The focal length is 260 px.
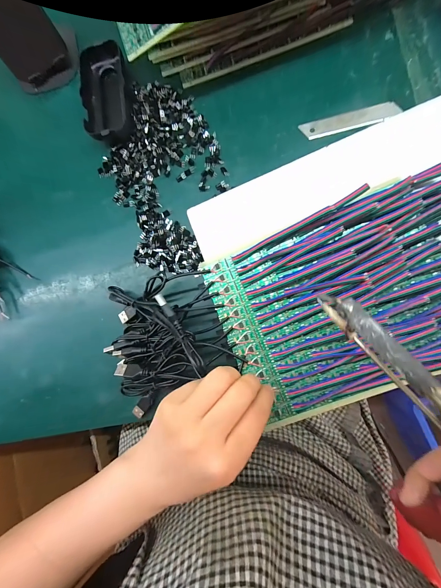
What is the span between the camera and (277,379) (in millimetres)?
236

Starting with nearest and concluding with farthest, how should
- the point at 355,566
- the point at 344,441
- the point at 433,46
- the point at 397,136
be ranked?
the point at 355,566 → the point at 397,136 → the point at 433,46 → the point at 344,441

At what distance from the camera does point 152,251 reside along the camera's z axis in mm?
295

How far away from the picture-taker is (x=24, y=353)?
319mm

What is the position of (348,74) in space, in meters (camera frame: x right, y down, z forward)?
(0.138, -0.236, 0.279)

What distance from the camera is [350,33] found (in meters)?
0.28

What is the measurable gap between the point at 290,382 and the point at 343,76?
0.33 meters

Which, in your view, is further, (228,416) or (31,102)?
(31,102)

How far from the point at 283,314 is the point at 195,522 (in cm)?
17.5

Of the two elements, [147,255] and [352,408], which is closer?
[147,255]

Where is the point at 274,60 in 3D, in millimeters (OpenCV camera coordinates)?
(61, -266, 296)

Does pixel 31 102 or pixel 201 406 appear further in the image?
pixel 31 102

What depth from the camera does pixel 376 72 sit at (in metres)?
0.27

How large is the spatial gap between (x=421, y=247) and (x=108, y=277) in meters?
0.32

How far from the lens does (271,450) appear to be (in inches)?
11.75

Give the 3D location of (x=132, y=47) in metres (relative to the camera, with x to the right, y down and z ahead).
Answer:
(-0.085, -0.239, 0.252)

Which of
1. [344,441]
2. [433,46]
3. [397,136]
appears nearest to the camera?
[397,136]

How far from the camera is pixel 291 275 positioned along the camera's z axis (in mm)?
240

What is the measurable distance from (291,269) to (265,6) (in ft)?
0.90

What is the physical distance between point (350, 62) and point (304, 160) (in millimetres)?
140

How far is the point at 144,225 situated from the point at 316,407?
10.13 inches

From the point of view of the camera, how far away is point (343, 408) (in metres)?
0.36

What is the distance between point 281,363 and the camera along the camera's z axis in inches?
9.31
